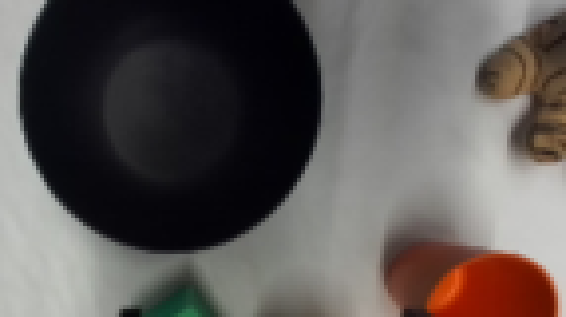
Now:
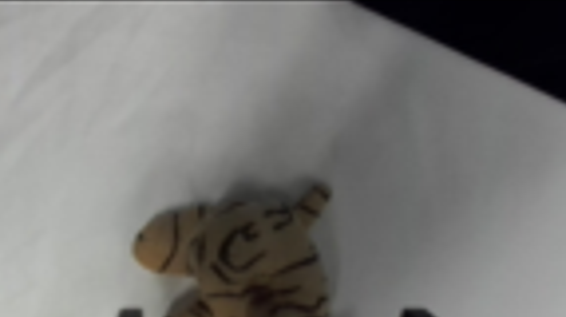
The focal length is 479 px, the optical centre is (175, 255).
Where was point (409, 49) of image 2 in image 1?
out of view
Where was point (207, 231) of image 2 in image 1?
[548, 42]
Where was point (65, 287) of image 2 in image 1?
[421, 149]
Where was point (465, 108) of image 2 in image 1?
out of view
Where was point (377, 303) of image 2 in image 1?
out of view
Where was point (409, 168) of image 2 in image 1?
out of view
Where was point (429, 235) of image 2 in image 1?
out of view
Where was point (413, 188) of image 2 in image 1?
out of view
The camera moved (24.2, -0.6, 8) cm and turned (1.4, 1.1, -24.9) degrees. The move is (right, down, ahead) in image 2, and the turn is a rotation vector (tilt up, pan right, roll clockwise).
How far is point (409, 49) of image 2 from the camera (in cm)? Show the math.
Same point in image 1: out of view, so can't triangulate
Estimated depth ≈ 22.9 cm
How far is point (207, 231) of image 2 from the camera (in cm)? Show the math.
Same point in image 1: (548, 42)
Lens distortion: small
With the camera's turn undone = (548, 42) rotated by (-1.4, -1.1, 24.9) degrees = (582, 229)
Parallax in x = 582 − 207 = 375 px
Pixels from centre = 582 − 175 = 407 px
Depth = (focal length × move right − pixels from centre × move ahead) / parallax = (479 × 24.2 − 407 × 8) / 375 = (11591.8 − 3256) / 375 = 8335.8 / 375 = 22.2 cm
